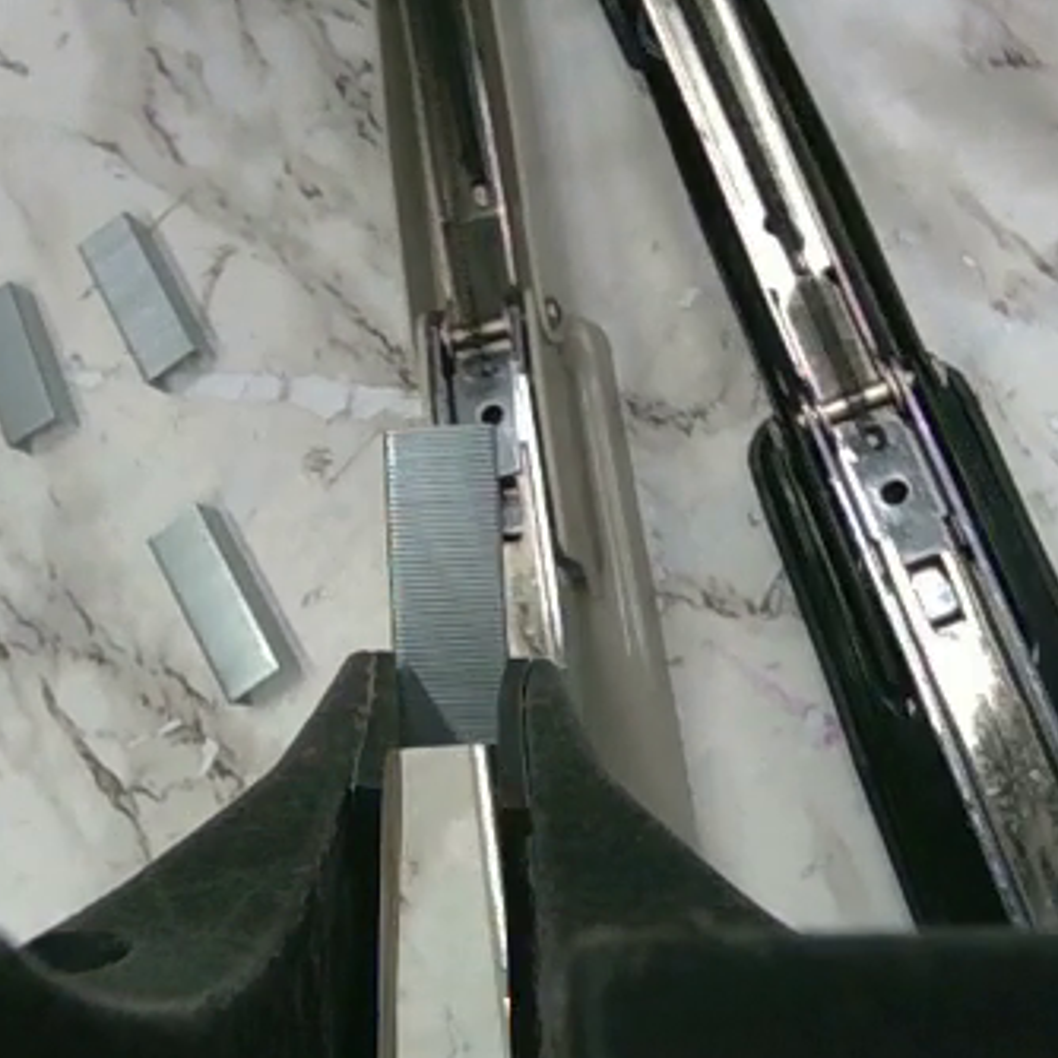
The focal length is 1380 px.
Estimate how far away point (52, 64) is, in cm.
29.7
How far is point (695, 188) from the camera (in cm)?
21.9
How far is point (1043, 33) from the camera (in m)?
0.23
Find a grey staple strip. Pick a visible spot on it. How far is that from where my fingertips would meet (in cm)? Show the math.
Where the fingertips would meet: pixel (466, 686), depth ≈ 14.9 cm
Grey staple strip: pixel (445, 568), depth ≈ 15.2 cm
Forward = object depth - fingertip depth = 15.2 - 14.9 = 0.3 cm
Right of the fingertips ≈ -0.2 cm
Down from the fingertips ≈ -1.3 cm
Distance = √(forward² + right² + down²) = √(0.3² + (-0.2)² + (-1.3)²) = 1.3 cm
